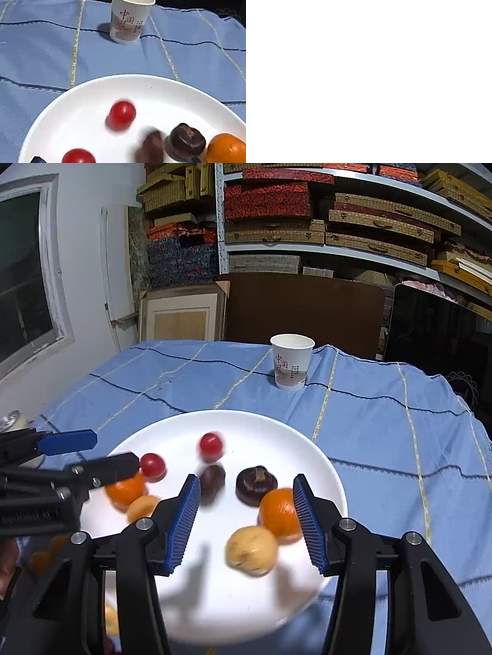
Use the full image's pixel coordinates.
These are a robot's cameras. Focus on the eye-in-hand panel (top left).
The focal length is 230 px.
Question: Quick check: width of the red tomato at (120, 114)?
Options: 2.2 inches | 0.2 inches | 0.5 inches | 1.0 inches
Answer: 1.0 inches

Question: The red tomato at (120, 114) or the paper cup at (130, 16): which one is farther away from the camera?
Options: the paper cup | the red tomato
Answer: the paper cup

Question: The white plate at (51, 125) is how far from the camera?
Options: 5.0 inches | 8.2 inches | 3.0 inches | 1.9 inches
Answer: 8.2 inches

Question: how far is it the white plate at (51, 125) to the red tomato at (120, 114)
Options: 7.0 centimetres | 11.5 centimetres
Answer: 7.0 centimetres

